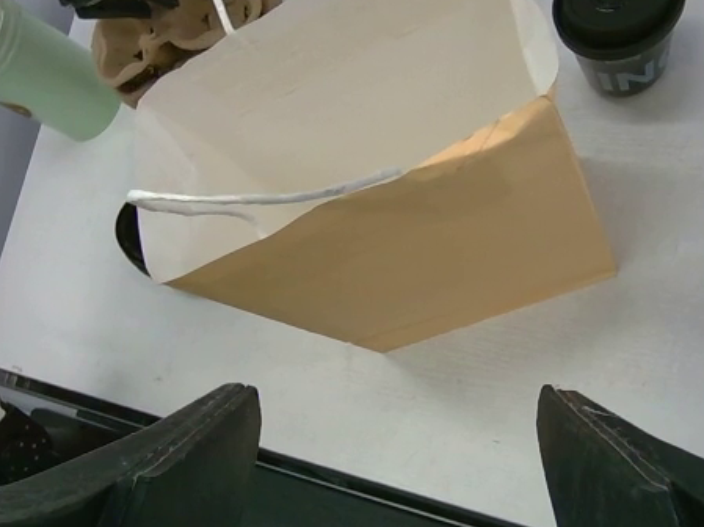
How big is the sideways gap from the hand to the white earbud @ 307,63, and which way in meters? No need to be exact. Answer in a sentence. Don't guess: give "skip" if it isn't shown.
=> skip
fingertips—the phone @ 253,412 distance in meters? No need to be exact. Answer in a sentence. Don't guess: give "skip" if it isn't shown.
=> skip
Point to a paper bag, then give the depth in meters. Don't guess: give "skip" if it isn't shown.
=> 417,243, 0.33 m
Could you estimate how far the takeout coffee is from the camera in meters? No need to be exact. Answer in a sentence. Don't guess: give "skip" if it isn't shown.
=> In this image, the depth of the takeout coffee is roughly 0.42 m.
